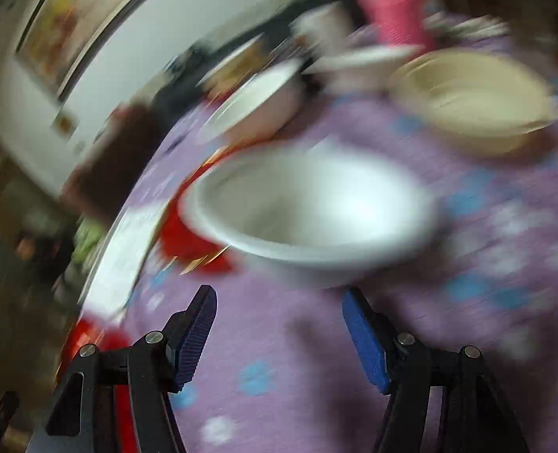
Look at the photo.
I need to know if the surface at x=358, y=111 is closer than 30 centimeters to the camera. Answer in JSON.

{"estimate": true}

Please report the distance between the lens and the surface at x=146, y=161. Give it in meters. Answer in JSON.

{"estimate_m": 1.386}

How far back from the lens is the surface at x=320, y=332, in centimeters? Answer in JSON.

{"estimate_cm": 13.9}

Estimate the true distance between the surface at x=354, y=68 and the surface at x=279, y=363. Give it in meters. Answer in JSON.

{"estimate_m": 0.277}

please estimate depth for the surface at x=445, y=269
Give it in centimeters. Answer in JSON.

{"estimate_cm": 12.0}

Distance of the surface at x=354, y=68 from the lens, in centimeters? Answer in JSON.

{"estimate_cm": 21.0}

